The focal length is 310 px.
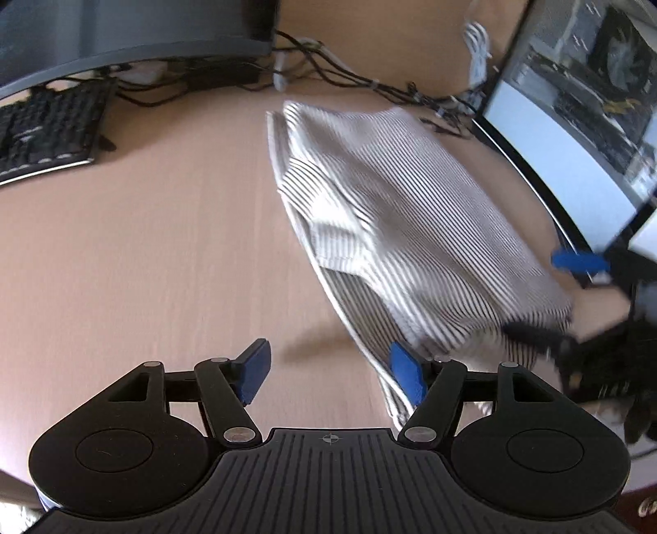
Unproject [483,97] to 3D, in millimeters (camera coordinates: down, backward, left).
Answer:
(-309, -447, -278)

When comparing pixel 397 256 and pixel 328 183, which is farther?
pixel 328 183

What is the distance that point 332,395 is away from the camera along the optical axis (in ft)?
0.53

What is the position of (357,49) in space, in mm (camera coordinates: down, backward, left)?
(-346, -399, -43)

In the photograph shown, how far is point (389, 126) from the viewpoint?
0.28 m

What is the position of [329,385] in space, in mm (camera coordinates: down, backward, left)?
(66, -164, 1)

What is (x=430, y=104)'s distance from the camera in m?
0.46

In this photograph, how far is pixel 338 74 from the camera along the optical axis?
41.1 cm

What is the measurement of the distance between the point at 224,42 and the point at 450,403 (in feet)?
1.04

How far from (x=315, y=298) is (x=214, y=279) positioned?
0.07 meters

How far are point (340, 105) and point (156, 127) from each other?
0.25m

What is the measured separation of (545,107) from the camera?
31.6cm

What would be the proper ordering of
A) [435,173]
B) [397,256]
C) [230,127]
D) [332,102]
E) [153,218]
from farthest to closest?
[332,102] > [230,127] > [435,173] > [153,218] > [397,256]

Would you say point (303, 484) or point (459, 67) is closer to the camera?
point (303, 484)

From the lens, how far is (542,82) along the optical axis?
33.2 centimetres

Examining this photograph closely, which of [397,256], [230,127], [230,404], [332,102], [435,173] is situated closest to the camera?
[230,404]

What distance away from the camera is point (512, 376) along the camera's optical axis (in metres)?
0.08

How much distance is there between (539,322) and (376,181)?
0.518 ft

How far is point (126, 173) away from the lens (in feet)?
0.75

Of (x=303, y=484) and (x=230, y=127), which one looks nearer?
(x=303, y=484)

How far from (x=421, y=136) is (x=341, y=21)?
0.26 m

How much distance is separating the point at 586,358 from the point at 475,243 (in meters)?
0.12

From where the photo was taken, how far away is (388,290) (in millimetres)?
167
